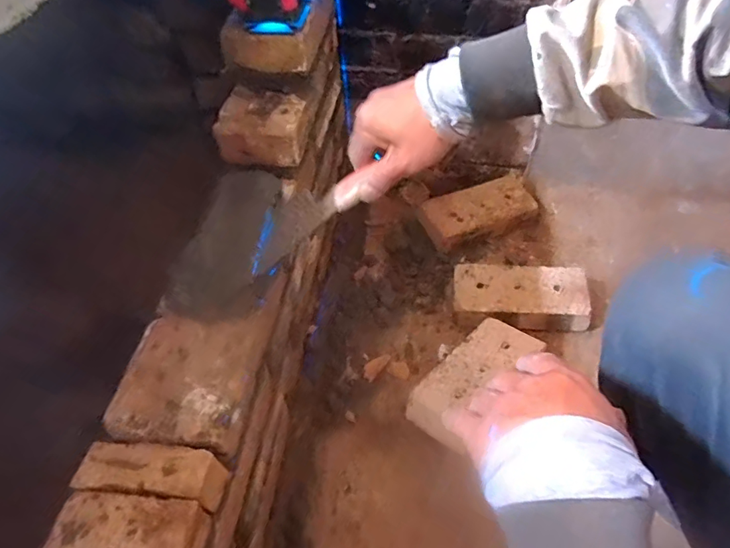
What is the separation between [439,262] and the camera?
0.980 metres

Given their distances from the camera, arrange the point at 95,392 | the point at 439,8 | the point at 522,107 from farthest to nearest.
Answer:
the point at 439,8
the point at 95,392
the point at 522,107

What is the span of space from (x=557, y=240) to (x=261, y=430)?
2.371 feet

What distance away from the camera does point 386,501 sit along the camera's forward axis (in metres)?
0.679

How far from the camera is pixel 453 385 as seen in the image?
0.696 meters

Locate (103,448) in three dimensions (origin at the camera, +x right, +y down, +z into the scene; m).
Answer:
(-0.221, 0.149, 0.453)

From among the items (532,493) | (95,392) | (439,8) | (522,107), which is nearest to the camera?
(532,493)

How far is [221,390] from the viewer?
1.589ft

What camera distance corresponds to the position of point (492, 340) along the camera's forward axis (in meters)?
0.780

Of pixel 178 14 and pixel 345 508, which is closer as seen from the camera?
pixel 345 508

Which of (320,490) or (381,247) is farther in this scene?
(381,247)

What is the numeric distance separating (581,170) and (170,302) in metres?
0.897

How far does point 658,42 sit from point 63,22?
84.8cm

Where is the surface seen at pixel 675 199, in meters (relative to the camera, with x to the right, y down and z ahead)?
(0.691, -0.166, 1.049)

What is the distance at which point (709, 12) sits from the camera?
28.7cm

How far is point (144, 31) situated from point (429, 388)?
70.7cm

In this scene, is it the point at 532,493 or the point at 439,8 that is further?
the point at 439,8

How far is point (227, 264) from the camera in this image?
0.603 meters

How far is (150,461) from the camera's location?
44.5cm

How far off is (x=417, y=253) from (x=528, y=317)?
25.7 centimetres

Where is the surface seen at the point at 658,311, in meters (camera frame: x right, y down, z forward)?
(0.230, 0.030, 0.371)

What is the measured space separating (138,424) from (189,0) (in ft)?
2.087

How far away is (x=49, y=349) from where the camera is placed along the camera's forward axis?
0.781m
